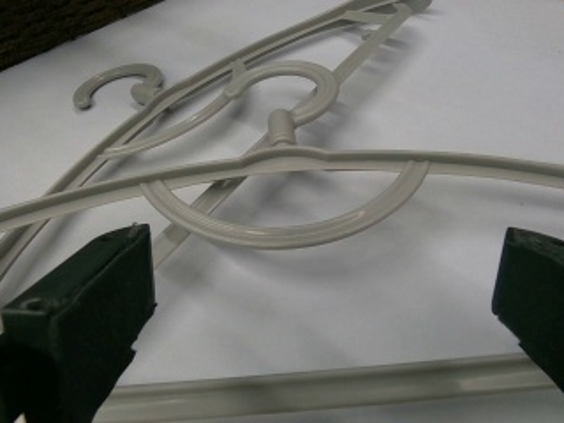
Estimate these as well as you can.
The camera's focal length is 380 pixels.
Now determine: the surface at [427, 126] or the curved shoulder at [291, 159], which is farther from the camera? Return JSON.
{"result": "surface at [427, 126]"}
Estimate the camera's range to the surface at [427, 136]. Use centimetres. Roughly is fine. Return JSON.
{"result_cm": 22}
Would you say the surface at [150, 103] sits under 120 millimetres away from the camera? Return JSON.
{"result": false}
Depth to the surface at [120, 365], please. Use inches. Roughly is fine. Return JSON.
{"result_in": 3}
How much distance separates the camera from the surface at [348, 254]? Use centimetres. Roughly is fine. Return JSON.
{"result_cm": 17}
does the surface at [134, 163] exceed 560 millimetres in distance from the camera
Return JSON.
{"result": false}
